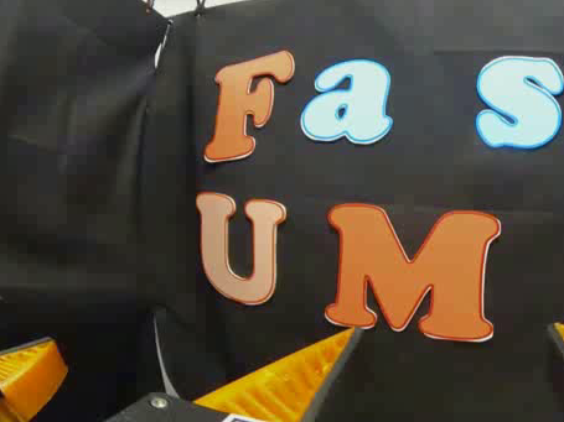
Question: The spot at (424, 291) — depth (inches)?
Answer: 27.7 inches

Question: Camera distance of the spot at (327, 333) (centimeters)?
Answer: 80.9 centimeters

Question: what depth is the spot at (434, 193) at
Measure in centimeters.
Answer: 71.2 centimeters

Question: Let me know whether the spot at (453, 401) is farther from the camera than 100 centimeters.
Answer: no

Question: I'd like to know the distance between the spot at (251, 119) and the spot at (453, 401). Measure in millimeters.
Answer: 830 millimeters

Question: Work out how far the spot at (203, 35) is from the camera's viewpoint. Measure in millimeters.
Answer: 1101 millimeters

